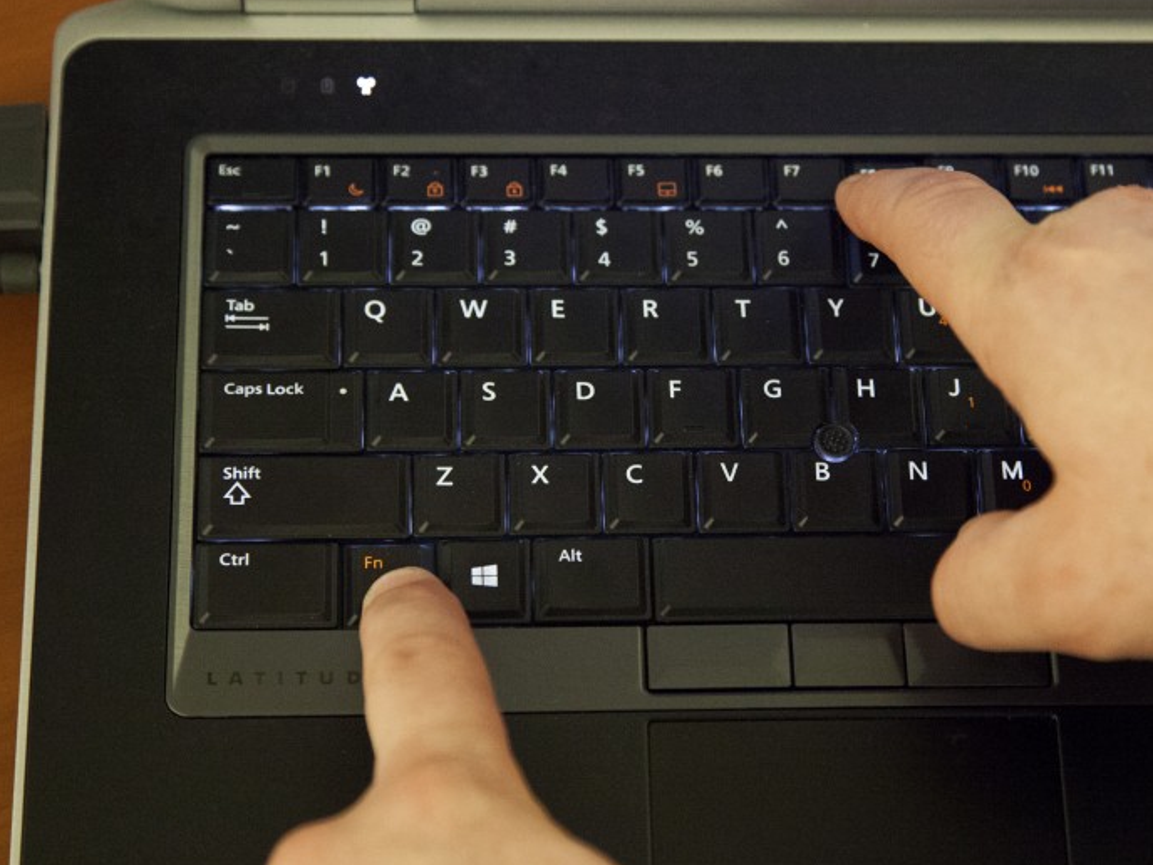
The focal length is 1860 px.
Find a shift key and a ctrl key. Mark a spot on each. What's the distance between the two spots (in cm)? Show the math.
Shift key: at (302, 498), depth ≈ 36.8 cm
Ctrl key: at (263, 587), depth ≈ 36.3 cm
Offset in the image plane ≈ 1.8 cm
Depth offset = 36.8 − 36.3 = 0.5 cm
Distance = √(offset in the image plane² + depth offset²) = √(1.8² + 0.5²) = 1.9 cm
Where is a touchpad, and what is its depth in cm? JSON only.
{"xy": [860, 830], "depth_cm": 35.9}
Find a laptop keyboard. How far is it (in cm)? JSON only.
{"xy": [676, 403], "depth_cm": 37.8}
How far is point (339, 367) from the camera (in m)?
0.38
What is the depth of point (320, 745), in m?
0.36
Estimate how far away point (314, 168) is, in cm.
39.1
